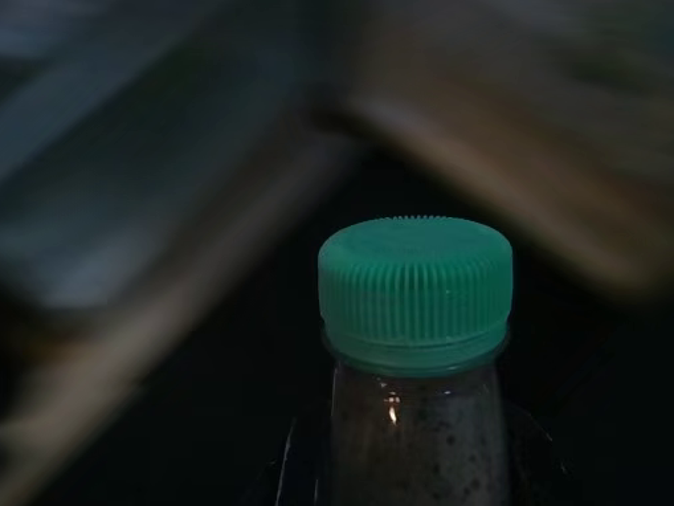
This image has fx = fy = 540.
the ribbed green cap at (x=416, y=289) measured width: 27 mm.
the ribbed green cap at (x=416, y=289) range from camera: 69 mm.
